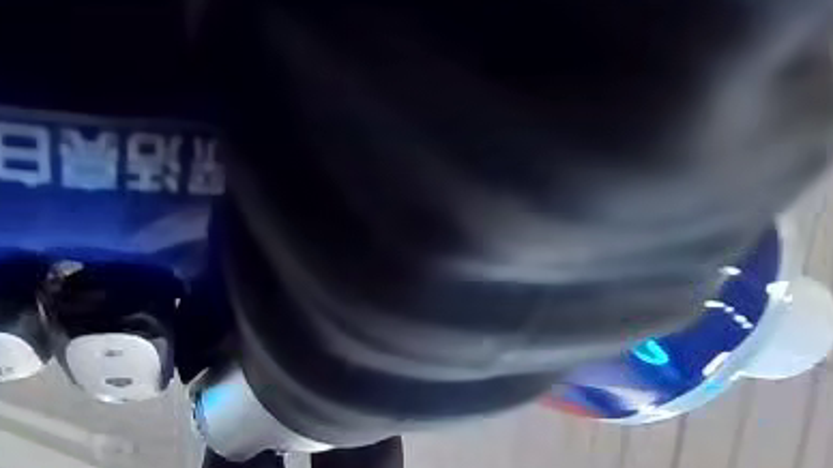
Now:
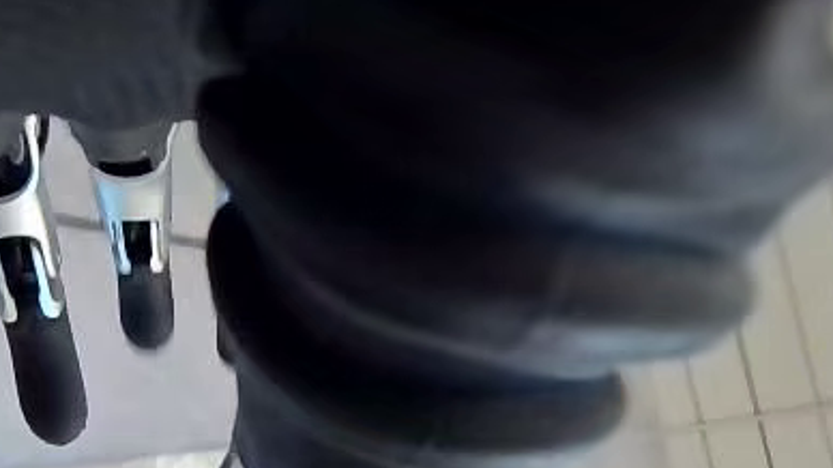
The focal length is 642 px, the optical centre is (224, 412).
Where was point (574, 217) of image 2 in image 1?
on the gripper
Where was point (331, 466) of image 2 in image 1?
on the gripper
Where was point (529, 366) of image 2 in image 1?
on the gripper
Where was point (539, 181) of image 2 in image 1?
on the gripper
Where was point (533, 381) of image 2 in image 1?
on the gripper
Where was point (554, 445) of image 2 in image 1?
on the gripper
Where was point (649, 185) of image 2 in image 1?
on the gripper
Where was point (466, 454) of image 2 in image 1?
on the gripper
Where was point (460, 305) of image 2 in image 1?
on the gripper
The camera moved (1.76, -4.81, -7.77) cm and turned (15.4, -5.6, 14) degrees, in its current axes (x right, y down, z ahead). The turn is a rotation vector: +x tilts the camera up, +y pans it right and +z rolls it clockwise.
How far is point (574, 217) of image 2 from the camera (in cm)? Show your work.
Match in image 1: it moves with the camera, so can't triangulate
Estimated depth ~ 4.9 cm
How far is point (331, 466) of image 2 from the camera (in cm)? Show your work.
Match in image 1: it moves with the camera, so can't triangulate
Estimated depth ~ 8.6 cm
